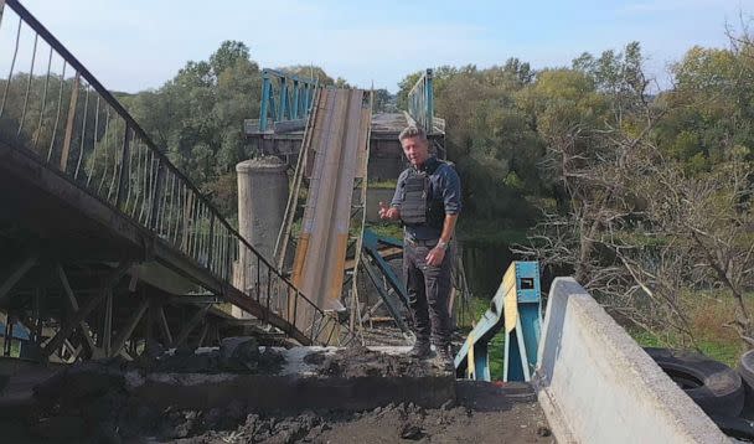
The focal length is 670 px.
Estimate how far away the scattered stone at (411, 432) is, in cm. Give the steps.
Opposite edges: (399, 433), (425, 433)
True size ~ 15.4 cm
Apparent size = 425 - 399 = 26 px
Depth = focal length * true size / apparent size = 670 * 15.4 / 26 = 396.8 cm
